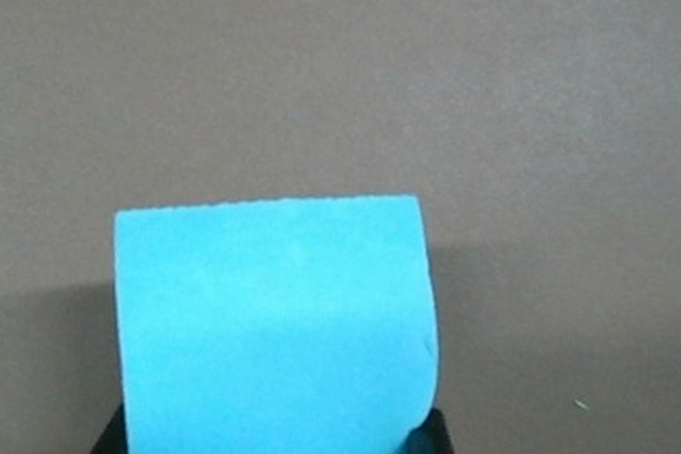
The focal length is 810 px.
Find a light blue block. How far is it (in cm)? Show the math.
Location: (278, 352)
Endpoints: (125, 392), (435, 371)
Span in the image = √((435 - 125)² + (392 - 371)²) = 311 px
Real span ≈ 5.3 cm
Distance from the camera = focal length · real span / span in the image = 810 · 5.3 / 311 = 13.8 cm
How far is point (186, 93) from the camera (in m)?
0.214
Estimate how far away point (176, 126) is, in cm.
21.2
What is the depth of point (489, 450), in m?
0.214
